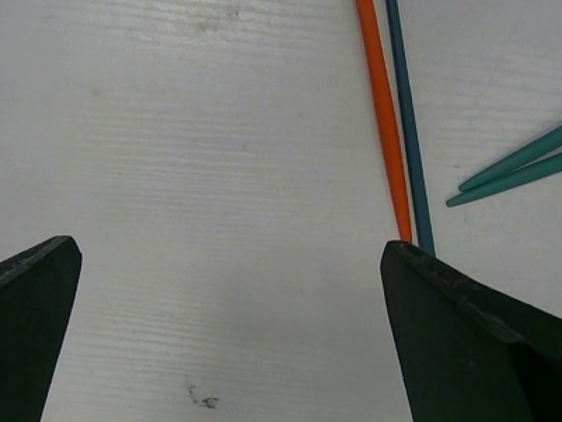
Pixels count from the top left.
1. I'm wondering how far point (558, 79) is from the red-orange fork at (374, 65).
8.8 cm
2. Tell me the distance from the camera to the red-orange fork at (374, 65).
25.2 cm
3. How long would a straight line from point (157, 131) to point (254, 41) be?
6.2 cm
